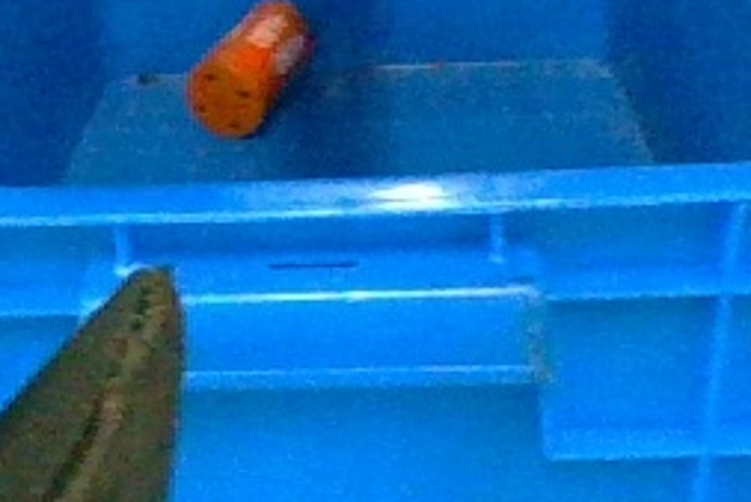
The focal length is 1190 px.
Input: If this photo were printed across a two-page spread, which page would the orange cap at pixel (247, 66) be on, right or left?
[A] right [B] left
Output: B
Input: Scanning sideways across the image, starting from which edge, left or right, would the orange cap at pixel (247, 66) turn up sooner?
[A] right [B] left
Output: B
